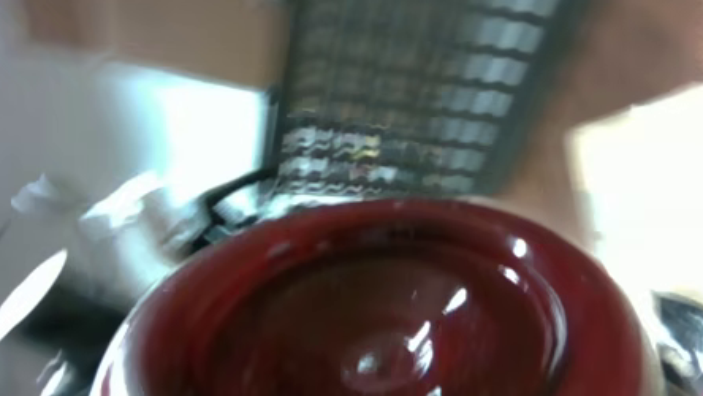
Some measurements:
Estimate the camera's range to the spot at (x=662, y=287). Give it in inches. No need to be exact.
11 in
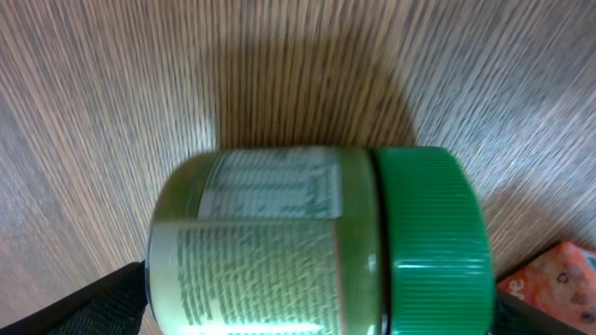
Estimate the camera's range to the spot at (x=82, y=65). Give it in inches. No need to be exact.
4 in
